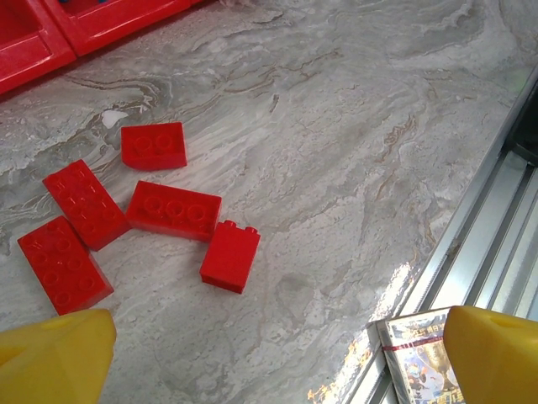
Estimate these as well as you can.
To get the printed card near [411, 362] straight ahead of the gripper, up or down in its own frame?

Down.

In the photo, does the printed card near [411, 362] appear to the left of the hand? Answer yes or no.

no

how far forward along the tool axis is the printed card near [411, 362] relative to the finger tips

Roughly 8.7 centimetres.

